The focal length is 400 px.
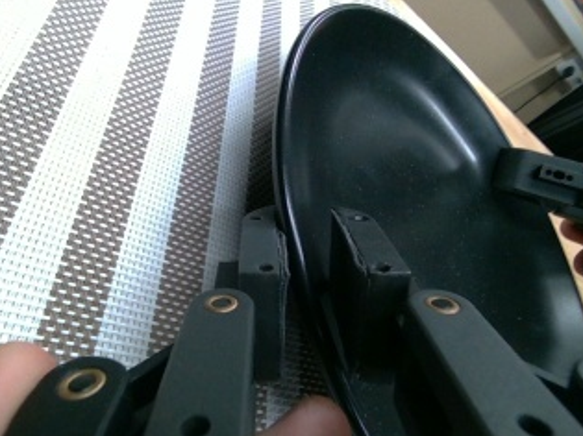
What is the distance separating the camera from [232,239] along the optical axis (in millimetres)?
117

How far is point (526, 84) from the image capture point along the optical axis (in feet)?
5.820

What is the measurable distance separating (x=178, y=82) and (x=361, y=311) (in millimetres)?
93

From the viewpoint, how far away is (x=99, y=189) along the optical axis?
0.313ft

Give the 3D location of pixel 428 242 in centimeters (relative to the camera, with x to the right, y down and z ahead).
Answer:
(6.3, 1.2, 18.9)

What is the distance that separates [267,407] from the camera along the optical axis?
87 mm

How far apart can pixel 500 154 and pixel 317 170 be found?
0.138 metres

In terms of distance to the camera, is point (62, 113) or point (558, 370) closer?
point (62, 113)

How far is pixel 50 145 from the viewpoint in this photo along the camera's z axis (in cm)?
9.1

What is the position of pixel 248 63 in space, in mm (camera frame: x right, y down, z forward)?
(-17, -61, 157)

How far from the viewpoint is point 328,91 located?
0.556ft

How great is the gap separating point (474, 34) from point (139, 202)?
1872 millimetres

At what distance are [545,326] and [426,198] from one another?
8.8 centimetres

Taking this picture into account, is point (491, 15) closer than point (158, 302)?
No

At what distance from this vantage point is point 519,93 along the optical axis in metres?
1.808

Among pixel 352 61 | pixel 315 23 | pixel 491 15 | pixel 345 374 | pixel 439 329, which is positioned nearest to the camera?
pixel 439 329

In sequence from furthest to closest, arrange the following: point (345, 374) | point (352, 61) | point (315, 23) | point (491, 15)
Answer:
point (491, 15) → point (352, 61) → point (315, 23) → point (345, 374)

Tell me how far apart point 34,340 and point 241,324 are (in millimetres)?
43

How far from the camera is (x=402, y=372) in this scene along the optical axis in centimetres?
7.5

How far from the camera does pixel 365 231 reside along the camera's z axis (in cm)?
9.2

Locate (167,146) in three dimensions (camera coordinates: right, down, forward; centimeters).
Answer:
(-3.6, -2.1, 11.4)

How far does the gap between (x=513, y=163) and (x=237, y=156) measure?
0.548 ft

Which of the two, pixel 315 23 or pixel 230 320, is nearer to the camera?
pixel 230 320
